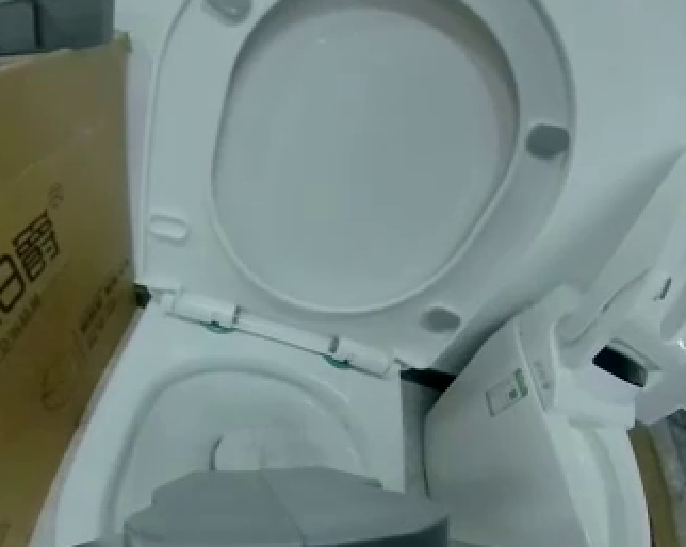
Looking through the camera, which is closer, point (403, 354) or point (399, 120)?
point (399, 120)

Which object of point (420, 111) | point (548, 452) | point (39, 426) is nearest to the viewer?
point (420, 111)

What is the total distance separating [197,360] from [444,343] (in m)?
0.291

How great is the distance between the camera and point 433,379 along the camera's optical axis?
973mm

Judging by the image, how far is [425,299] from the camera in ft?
1.125

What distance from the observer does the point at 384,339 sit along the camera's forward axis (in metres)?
0.379

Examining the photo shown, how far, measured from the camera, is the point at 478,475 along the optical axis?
0.603 meters

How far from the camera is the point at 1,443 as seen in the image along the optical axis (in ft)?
0.783

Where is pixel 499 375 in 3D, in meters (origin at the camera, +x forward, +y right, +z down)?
(0.654, 0.340, 0.201)

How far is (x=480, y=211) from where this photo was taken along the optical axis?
0.984 feet

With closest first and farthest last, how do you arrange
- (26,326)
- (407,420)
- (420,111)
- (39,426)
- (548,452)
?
(420,111) → (26,326) → (39,426) → (548,452) → (407,420)

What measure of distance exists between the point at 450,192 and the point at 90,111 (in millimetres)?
484

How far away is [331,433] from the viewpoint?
398mm

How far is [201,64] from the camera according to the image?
22.1 centimetres

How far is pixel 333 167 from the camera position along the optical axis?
285mm

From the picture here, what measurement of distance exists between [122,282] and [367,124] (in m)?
0.631

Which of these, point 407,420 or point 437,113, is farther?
point 407,420

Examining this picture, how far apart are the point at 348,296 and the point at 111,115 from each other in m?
0.481

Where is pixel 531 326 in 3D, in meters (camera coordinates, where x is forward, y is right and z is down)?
(0.664, 0.404, 0.096)

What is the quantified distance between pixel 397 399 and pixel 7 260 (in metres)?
0.528

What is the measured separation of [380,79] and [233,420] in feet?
1.459

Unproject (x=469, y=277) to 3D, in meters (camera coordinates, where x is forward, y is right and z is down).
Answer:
(0.331, 0.127, 0.001)
